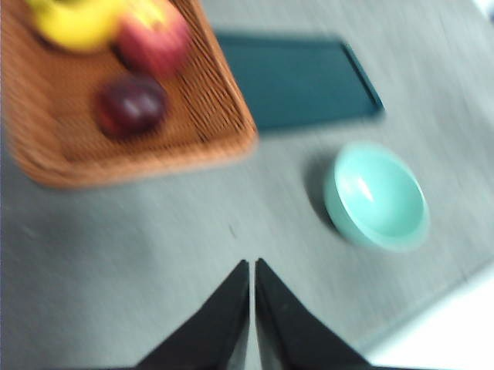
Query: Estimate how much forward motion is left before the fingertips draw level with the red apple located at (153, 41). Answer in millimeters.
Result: Close to 245 mm.
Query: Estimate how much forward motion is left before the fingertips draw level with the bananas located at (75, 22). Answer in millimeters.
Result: Close to 241 mm.
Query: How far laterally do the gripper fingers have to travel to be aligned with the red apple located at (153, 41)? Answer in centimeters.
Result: 9.3 cm left, approximately.
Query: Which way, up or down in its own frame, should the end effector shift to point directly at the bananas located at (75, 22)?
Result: Move up.
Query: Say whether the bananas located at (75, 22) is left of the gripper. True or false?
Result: True.
